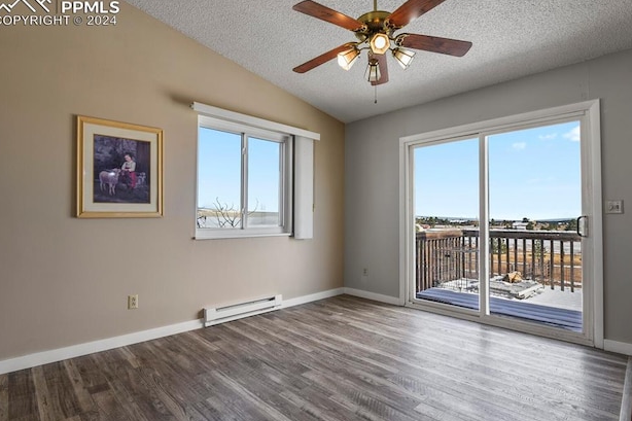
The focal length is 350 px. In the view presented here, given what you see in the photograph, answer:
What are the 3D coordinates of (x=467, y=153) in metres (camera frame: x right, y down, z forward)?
(1.76, -0.66, 3.99)

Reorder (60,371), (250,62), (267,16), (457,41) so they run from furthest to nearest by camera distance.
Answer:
1. (250,62)
2. (267,16)
3. (60,371)
4. (457,41)

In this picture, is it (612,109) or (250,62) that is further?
(250,62)

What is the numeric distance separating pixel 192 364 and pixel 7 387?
46.9 inches

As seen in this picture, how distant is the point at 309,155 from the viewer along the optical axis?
465cm

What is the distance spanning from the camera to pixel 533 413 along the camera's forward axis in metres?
2.04

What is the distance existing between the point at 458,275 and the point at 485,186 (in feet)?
3.64

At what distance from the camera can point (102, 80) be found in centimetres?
306

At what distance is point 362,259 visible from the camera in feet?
16.4

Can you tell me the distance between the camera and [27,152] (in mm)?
2723

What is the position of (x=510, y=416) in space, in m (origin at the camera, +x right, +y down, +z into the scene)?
(1.13, 1.20, 2.01)

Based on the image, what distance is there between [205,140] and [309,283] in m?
2.31

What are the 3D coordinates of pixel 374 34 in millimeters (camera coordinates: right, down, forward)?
(351, -1060, 2073)

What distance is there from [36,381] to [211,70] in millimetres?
3143

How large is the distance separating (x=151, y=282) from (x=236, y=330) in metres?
0.95

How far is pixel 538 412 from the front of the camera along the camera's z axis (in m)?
2.05

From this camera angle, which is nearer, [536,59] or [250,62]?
[536,59]

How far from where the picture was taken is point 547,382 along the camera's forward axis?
241 centimetres

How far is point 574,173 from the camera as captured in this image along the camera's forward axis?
10.6 ft

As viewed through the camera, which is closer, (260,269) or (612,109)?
(612,109)

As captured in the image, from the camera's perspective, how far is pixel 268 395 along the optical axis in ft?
7.43

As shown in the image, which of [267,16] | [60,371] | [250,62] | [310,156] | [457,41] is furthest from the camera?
[310,156]

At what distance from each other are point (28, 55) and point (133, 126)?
2.83 ft
